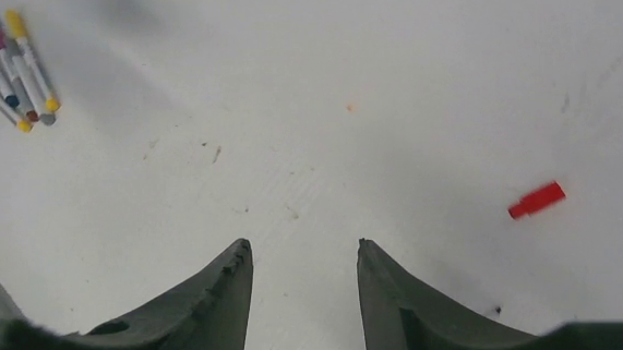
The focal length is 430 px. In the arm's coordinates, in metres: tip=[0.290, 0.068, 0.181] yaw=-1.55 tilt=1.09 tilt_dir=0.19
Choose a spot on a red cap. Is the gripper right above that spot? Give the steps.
Red cap: pixel (551, 193)
Spot straight below the gripper: (377, 264)
Offset right in the picture: about 0.114 m
Offset up in the picture: about 0.043 m
Picture right, in the arm's axes = (cos(yaw), sin(yaw)) = (cos(-1.55), sin(-1.55)) = (0.021, -1.000)
Picture up, in the arm's axes = (-sin(yaw), cos(yaw)) = (1.000, 0.021)
Move = offset right * picture right + offset up * picture up = 0.114 * (0.021, -1.000) + 0.043 * (1.000, 0.021) = (0.045, -0.113) m
Target = tip + move = (0.290, 0.068) + (0.045, -0.113) = (0.335, -0.045) m
Length of the move = sqrt(0.045^2 + (-0.113)^2) = 0.122 m
Lined up (within 0.02 m)? 0.122 >= 0.02, so no
